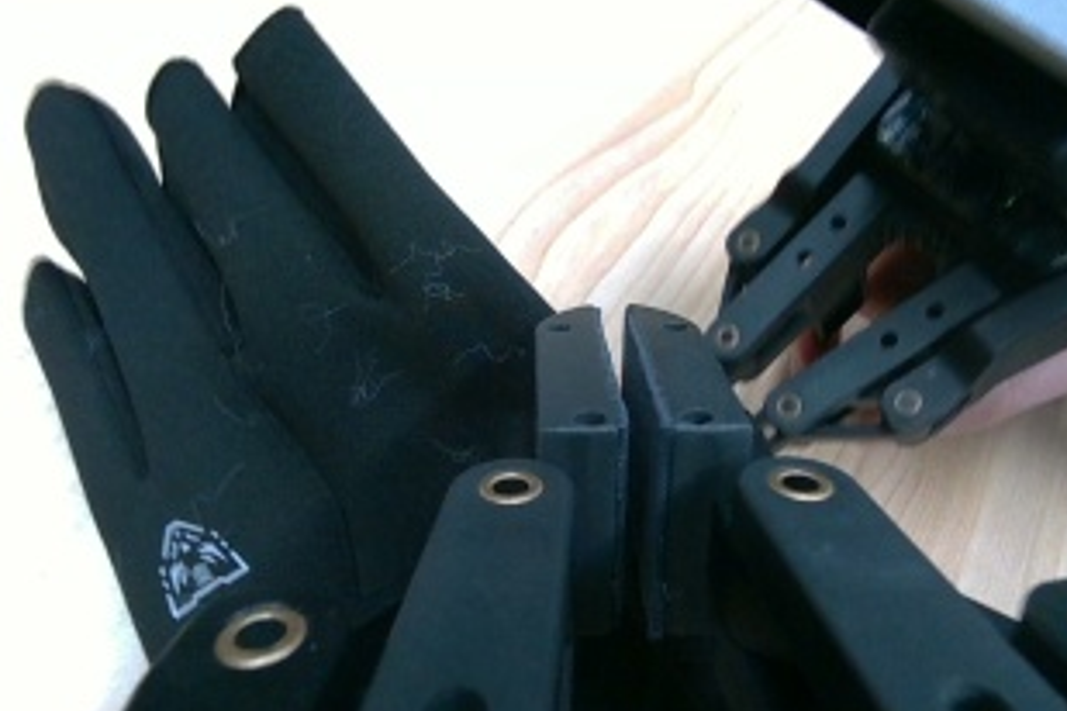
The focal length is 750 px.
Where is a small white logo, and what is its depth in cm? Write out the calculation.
Position in the image: (205, 567)
Edges: (164, 578), (221, 539)
Size in pixels = √((221 − 164)² + (578 − 539)²) = 69 px
Physical size ≈ 1.3 cm
Distance from the camera = focal length × physical size / size in pixels = 750 × 1.3 / 69 = 14.1 cm
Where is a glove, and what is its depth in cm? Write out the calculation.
Position in the image: (284, 336)
Edges: (58, 406), (495, 252)
Size in pixels = √((495 − 58)² + (406 − 252)²) = 463 px
Physical size ≈ 11.2 cm
Distance from the camera = focal length × physical size / size in pixels = 750 × 11.2 / 463 = 18.1 cm
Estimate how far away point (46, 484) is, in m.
0.151
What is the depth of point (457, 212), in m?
0.214
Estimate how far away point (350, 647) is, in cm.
6.2
